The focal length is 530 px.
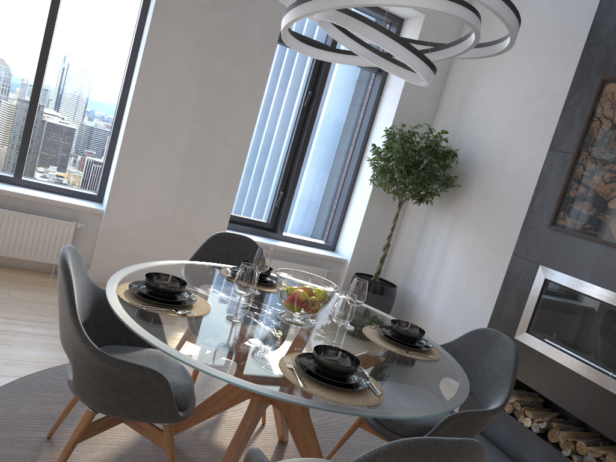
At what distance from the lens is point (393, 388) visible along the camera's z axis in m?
1.81

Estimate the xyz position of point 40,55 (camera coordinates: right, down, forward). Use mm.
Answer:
(-2033, -1338, 4056)

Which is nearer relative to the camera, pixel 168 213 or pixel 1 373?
pixel 1 373

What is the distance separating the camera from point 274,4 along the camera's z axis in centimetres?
434

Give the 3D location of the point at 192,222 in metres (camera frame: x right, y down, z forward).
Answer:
(-0.98, -0.07, 4.49)

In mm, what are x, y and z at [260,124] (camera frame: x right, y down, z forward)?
(-449, -997, 5011)

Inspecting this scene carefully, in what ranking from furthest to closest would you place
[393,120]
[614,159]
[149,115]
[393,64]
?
[393,120] > [149,115] > [614,159] > [393,64]

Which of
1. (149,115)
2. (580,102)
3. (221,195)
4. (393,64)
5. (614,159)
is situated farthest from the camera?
(221,195)

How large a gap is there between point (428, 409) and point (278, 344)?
0.56m

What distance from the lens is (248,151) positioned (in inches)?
198

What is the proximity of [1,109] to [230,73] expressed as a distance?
1.79 m

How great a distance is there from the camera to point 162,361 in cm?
217

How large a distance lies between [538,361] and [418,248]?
1886mm

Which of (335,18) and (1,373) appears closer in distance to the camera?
(335,18)

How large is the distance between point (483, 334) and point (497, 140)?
229 centimetres

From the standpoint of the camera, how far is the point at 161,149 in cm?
425

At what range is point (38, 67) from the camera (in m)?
4.07

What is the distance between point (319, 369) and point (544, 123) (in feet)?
10.4

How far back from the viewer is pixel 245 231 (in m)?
5.07

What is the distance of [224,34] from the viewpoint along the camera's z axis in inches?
167

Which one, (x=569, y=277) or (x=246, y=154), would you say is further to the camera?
(x=246, y=154)

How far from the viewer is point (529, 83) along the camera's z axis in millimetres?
4242

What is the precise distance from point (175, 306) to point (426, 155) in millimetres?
2973
